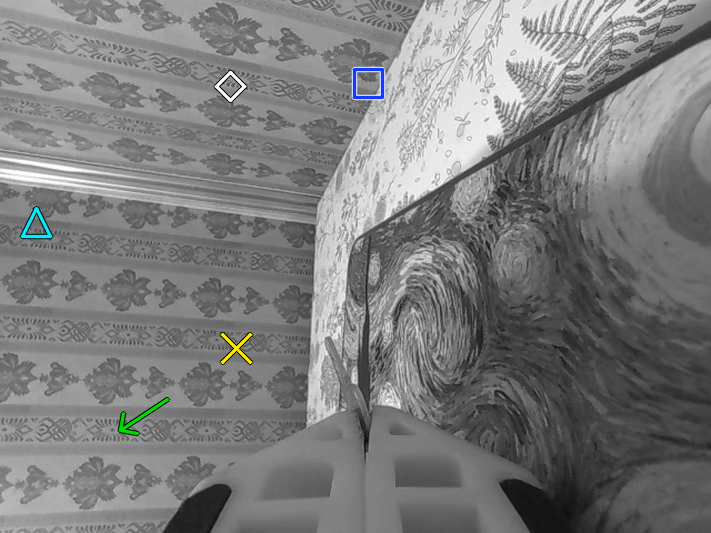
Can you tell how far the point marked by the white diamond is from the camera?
~52.3 centimetres
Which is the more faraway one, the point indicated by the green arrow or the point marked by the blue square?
the point indicated by the green arrow
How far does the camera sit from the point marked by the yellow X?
~72.5 centimetres
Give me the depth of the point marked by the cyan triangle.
~68.6 centimetres
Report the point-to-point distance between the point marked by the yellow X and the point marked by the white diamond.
~41.2 centimetres
